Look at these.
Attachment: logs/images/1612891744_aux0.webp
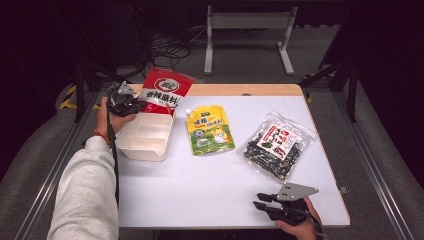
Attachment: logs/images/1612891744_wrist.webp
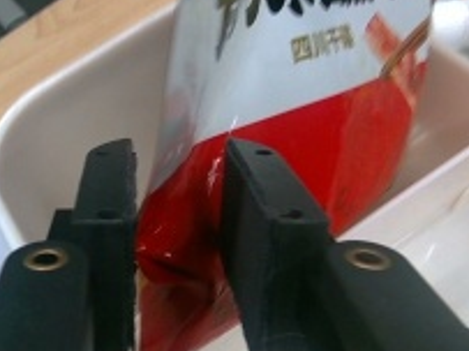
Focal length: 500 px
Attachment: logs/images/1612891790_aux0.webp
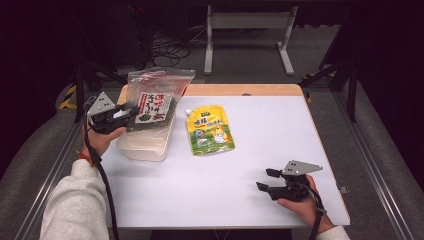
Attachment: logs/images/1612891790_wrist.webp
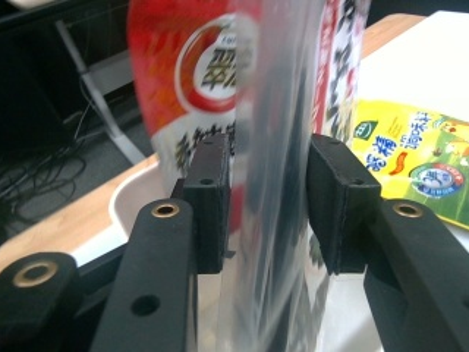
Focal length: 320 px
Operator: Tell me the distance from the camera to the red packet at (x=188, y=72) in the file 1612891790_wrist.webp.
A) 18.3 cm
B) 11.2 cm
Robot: A
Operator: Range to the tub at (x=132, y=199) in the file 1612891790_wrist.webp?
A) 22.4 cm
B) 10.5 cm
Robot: A
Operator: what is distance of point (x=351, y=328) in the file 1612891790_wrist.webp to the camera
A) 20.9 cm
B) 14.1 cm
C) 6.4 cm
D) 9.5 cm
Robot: A
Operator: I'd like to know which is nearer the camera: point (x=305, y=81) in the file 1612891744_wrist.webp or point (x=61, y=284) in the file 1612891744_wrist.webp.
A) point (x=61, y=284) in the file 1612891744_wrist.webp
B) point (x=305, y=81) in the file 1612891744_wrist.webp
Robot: A
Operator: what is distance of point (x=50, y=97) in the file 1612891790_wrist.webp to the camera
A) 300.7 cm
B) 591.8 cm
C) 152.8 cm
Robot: C
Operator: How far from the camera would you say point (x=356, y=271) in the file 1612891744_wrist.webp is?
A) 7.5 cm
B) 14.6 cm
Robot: A
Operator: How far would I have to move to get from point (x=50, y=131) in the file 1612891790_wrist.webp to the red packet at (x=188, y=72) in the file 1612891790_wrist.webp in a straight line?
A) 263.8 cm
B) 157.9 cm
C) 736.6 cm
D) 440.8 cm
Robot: B
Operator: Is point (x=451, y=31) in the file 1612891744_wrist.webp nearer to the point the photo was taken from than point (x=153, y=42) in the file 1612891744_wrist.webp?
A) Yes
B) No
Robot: B
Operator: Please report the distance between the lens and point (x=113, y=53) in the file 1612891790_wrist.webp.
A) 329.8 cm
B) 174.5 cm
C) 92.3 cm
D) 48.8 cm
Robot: B
